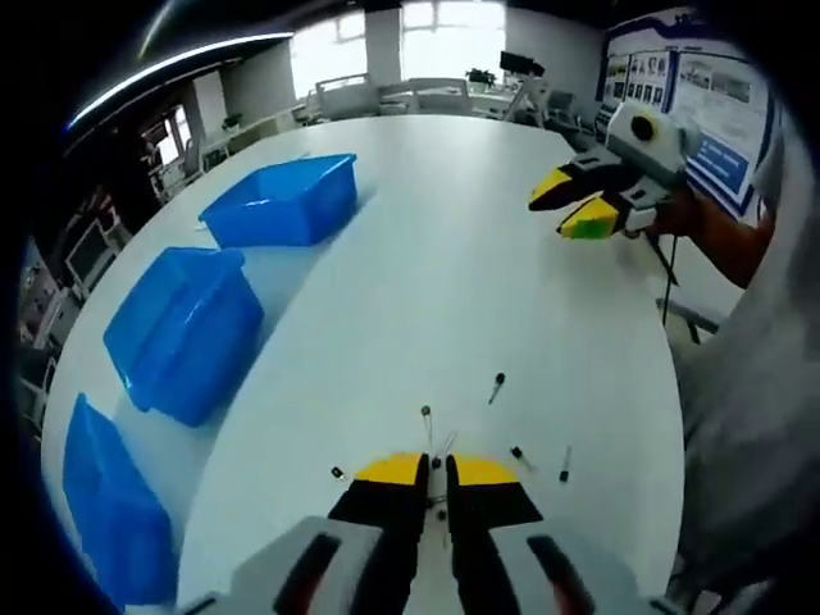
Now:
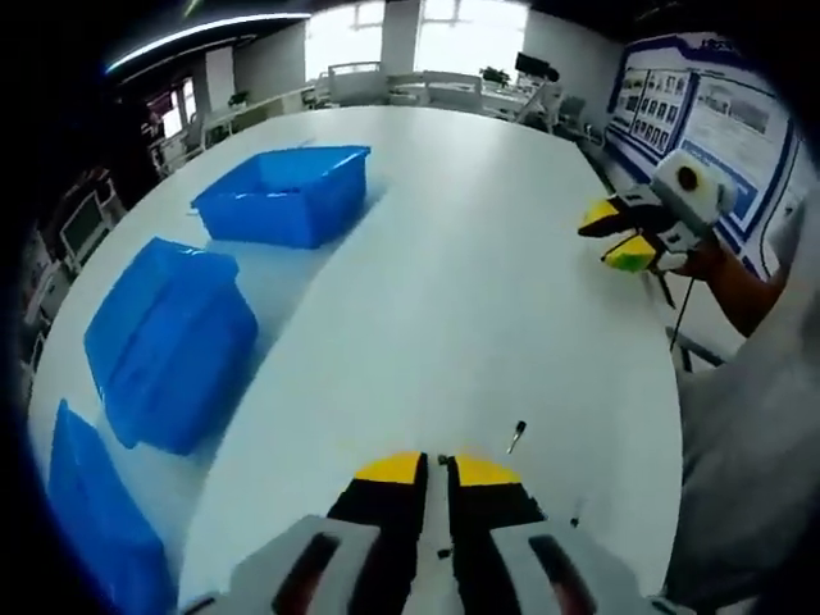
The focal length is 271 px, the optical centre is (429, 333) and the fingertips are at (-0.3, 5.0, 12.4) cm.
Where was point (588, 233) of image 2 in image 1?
[544, 207]
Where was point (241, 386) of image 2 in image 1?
[248, 362]
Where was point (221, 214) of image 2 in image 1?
[227, 224]
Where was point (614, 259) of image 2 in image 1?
[570, 228]
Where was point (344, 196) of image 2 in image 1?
[336, 199]
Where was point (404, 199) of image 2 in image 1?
[394, 198]
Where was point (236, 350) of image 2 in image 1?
[243, 332]
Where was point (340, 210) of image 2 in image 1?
[333, 211]
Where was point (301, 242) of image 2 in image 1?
[300, 241]
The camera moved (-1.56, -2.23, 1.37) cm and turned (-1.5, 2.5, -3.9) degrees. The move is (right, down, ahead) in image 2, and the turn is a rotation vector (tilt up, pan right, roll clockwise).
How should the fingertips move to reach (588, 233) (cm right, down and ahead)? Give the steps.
Same point in image 1: (544, 207)
Lens distortion: too large to triangulate
Estimated depth: about 18.3 cm
Right of the camera: about 13.0 cm
Down from the camera: about -8.2 cm
From the fingertips = (right, down, depth) - fingertips = (13.0, -8.2, 18.3) - (-0.3, 5.0, 12.4) = (13.3, -13.2, 5.9) cm
Between the fingers? no
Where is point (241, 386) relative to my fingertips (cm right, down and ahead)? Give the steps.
Same point in image 1: (248, 362)
Lens distortion: too large to triangulate
Estimated depth: about 13.3 cm
Right of the camera: about -11.5 cm
Down from the camera: about 3.2 cm
From the fingertips = (right, down, depth) - fingertips = (-11.5, 3.2, 13.3) - (-0.3, 5.0, 12.4) = (-11.2, -1.8, 0.9) cm
Between the fingers? no
